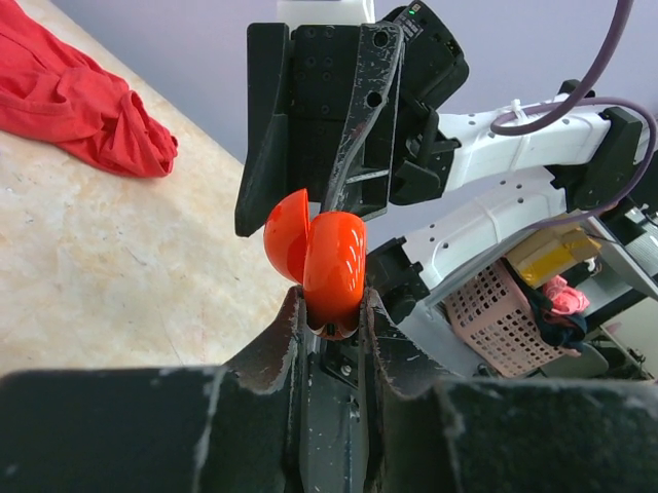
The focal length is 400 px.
Measured from the camera, is the point at (x=36, y=238) farther than the point at (x=198, y=255)? (yes/no)
Answer: No
what's the real distance the point at (x=68, y=225) to the point at (x=623, y=425)
A rough figure will do. Write numbers in words.
Answer: Forty-two centimetres
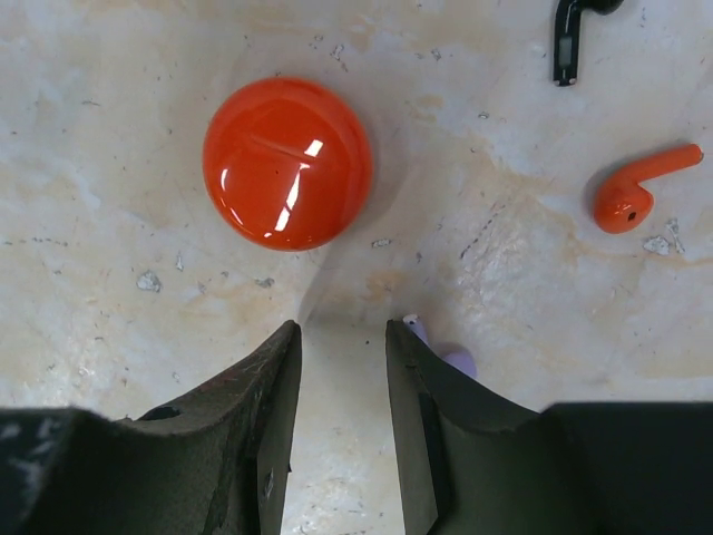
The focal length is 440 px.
what's the real distance the point at (x=543, y=48) to the point at (x=250, y=292)
A rough figure will do. Write numbers in words.
Answer: Twelve centimetres
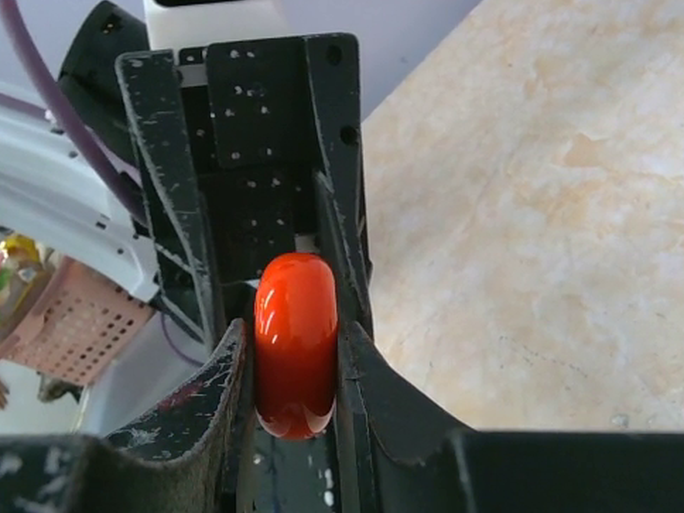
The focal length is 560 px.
what's the real distance the point at (x=517, y=109) to the point at (x=431, y=493)
A rough figure will do. Write numbers in words.
Answer: Fifty centimetres
